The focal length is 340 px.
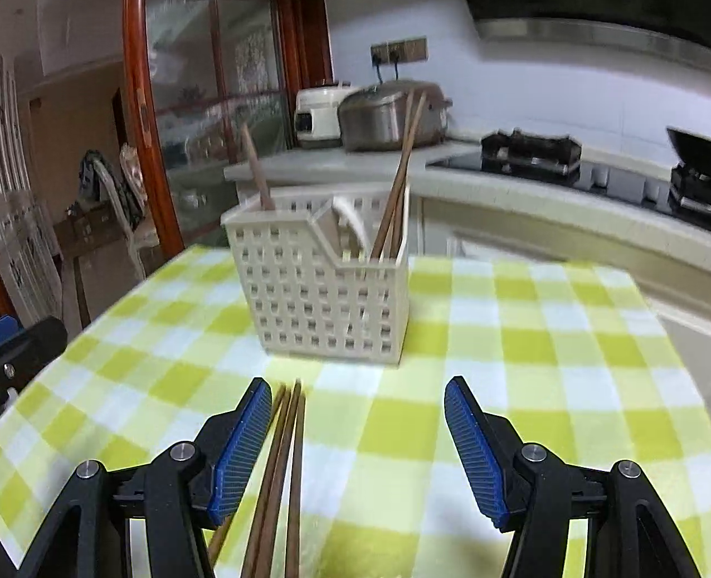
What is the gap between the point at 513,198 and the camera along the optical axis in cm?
49.1

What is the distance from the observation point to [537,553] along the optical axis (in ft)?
0.137

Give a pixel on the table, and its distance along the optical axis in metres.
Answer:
(550, 355), 0.296 metres

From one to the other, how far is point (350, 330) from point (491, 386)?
13.5 centimetres

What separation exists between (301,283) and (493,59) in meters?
1.057

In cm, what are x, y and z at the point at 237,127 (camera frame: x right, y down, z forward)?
(-48.5, -67.0, 125.4)

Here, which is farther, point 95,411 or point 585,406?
point 95,411

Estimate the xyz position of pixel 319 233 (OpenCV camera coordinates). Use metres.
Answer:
(-0.027, -0.042, 0.255)

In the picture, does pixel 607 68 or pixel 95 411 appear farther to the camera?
pixel 607 68

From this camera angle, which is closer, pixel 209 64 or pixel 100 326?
pixel 100 326

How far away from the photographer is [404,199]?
0.960 ft

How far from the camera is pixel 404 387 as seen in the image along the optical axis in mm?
289

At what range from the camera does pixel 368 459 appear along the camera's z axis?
0.229m

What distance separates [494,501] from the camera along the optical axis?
63 mm

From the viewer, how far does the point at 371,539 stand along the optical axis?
0.173 m

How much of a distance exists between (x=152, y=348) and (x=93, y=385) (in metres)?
0.094

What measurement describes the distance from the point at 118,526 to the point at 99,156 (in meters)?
2.430

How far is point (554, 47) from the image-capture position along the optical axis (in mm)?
707

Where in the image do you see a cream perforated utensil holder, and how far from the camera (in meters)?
(325, 297), 0.291 meters
